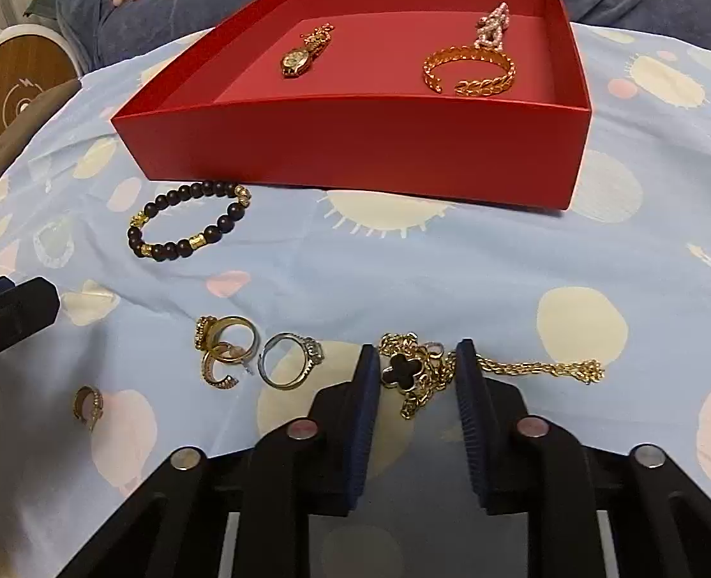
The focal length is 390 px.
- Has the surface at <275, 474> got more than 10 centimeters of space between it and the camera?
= No.
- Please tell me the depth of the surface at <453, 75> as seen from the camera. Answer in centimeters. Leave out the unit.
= 21.0
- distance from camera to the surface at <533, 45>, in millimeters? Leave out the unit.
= 218
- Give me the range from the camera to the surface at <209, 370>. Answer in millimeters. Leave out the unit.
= 140
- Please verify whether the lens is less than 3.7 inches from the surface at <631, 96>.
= No.
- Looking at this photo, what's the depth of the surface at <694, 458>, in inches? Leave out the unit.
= 3.3
